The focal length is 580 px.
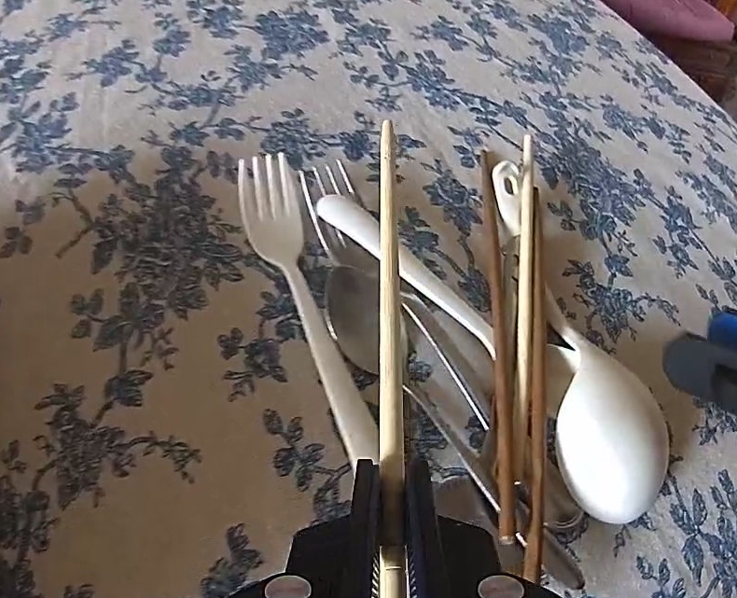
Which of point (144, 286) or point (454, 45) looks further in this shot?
point (454, 45)

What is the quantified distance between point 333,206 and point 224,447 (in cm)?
10.5

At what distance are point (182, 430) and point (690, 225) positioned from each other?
29.7cm

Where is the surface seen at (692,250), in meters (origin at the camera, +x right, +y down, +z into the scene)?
(0.185, -0.030, 0.291)

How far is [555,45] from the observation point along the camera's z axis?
41.3 cm

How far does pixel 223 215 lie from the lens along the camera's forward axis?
0.810 feet

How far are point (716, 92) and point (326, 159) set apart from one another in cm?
121.1

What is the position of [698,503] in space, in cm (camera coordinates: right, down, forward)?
(13.6, 8.3, 19.8)

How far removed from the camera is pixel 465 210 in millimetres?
273

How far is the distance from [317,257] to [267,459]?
9.1 cm

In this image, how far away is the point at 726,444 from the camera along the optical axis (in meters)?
0.217

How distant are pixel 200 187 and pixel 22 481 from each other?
150 millimetres

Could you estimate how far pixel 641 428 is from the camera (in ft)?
0.613

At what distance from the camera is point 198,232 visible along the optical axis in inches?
9.41

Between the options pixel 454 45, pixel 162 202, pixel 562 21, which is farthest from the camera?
pixel 562 21

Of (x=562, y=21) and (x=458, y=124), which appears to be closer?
(x=458, y=124)

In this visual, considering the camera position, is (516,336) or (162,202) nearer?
(516,336)

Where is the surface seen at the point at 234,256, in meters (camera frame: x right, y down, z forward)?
(-0.056, -0.018, 0.234)

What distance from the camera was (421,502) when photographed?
9.9 centimetres

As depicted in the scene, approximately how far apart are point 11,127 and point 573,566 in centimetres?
34.1

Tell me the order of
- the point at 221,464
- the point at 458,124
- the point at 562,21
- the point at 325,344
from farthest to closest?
the point at 562,21
the point at 458,124
the point at 325,344
the point at 221,464

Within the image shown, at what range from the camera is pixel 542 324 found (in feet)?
0.714

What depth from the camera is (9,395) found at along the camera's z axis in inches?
7.11
